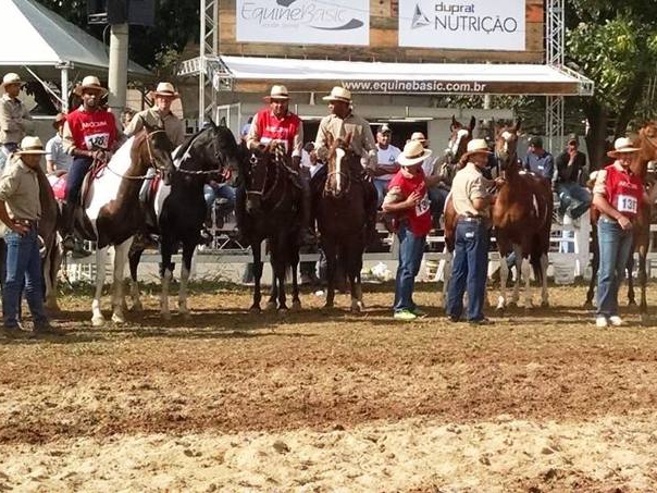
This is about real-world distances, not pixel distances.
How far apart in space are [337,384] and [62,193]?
675 centimetres

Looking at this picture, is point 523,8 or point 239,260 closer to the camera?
point 239,260

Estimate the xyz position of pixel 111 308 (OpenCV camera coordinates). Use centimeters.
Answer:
(-267, 76, 1703)

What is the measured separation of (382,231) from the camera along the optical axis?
2178cm

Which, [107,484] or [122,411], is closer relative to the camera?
[107,484]

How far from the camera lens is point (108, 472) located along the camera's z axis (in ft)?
27.2

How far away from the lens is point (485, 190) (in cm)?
1552

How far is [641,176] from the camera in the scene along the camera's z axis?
654 inches

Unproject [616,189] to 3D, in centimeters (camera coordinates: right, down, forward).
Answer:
(316, -62, 1520)

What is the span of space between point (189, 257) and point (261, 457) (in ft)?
26.8

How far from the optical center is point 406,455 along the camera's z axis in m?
8.74

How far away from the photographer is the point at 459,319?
16.1 m

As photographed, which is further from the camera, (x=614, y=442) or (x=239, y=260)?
(x=239, y=260)

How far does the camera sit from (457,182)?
15.6 metres

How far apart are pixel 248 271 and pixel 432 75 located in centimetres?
594

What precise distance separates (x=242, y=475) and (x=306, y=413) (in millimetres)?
2017

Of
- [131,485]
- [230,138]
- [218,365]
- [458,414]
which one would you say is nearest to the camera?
[131,485]

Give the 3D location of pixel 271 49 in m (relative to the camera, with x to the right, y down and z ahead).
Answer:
(-1.03, -3.55, 24.99)

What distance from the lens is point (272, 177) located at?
16816 millimetres

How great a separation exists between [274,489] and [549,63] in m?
19.9

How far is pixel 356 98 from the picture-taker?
97.5ft

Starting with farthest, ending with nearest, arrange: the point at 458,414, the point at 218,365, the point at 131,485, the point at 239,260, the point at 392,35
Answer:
the point at 392,35 > the point at 239,260 > the point at 218,365 > the point at 458,414 > the point at 131,485

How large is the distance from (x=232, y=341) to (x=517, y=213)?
15.3 ft
